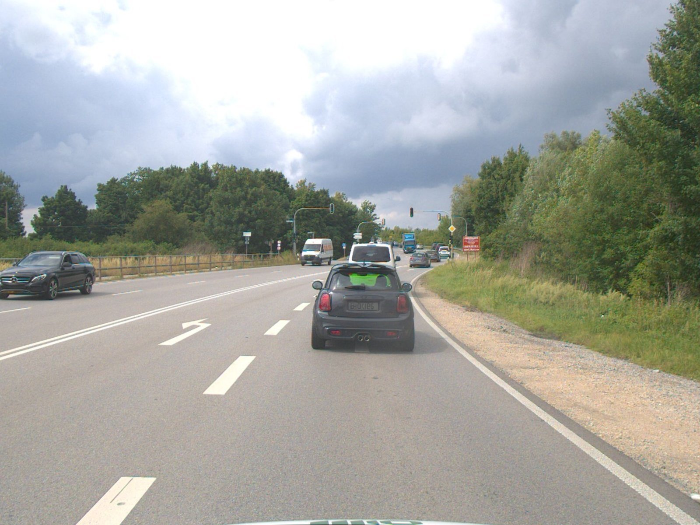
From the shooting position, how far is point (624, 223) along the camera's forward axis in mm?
26639

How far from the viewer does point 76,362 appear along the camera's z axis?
9.83 meters

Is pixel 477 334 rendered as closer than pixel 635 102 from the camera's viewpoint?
Yes

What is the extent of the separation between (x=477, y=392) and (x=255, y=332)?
678 centimetres

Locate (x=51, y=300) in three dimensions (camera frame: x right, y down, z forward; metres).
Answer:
(-9.51, 1.16, 22.26)

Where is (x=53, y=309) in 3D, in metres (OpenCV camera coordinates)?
(-7.97, 1.21, 18.73)

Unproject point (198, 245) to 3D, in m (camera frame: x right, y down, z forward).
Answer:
(-15.27, -1.67, 70.64)

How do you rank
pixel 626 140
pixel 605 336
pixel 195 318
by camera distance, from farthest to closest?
pixel 626 140 → pixel 195 318 → pixel 605 336

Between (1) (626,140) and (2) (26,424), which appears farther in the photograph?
(1) (626,140)

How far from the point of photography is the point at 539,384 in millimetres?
9419

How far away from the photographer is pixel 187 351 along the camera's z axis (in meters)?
11.2

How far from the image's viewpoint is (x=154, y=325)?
594 inches

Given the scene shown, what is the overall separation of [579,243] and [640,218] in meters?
2.56

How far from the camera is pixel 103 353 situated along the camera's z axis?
10.8 metres

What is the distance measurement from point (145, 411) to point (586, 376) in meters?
6.31

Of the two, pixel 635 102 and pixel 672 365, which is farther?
pixel 635 102

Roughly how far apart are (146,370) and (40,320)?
25.6 ft

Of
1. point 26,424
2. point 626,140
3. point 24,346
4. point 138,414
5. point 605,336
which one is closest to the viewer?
point 26,424

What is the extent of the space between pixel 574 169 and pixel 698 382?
2850cm

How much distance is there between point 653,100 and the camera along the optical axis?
18387mm

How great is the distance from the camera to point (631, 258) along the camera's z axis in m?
25.1

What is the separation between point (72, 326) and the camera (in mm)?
14672

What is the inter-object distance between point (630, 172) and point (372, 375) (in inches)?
788
